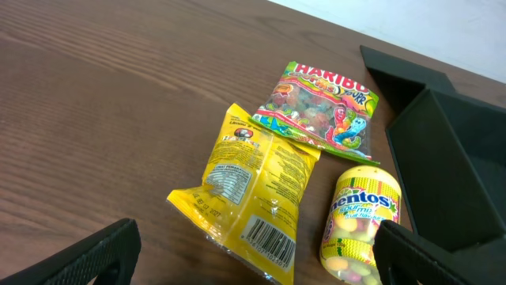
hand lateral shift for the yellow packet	0.4 in left.
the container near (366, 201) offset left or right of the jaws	3.5 in right.
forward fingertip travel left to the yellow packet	3.1 in.
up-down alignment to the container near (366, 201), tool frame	2.3 in down.
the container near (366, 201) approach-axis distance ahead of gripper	3.6 in.
